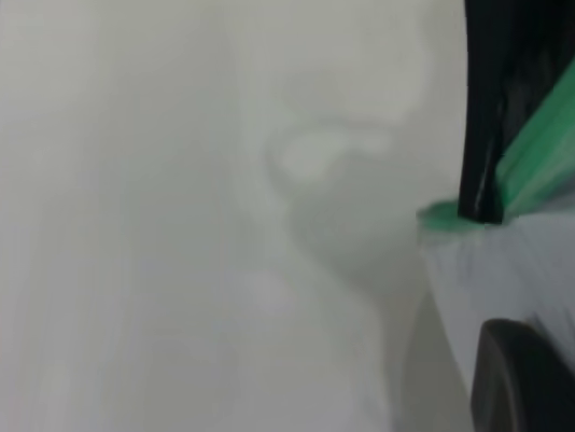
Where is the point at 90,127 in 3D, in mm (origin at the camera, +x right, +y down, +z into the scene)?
(-116, -52, 391)

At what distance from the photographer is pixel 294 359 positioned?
12.54 inches

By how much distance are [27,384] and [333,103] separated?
21.8 cm

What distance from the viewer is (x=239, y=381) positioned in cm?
31.8

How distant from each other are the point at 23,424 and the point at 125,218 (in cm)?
11.5

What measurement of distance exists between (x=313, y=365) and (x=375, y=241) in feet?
0.229

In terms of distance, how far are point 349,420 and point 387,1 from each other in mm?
241

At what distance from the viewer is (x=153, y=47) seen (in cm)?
40.8

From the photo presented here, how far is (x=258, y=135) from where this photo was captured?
372 millimetres

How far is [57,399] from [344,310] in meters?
0.148

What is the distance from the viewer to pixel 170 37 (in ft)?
1.341

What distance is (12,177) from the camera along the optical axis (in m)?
0.386

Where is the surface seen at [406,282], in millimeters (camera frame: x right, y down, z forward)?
(59, 33, 325)

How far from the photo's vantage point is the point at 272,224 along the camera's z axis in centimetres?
34.9

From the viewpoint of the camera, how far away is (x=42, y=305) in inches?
13.75

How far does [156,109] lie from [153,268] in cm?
10.0

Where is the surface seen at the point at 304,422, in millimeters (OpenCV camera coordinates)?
(8, 96, 306)

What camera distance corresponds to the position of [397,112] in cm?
36.4
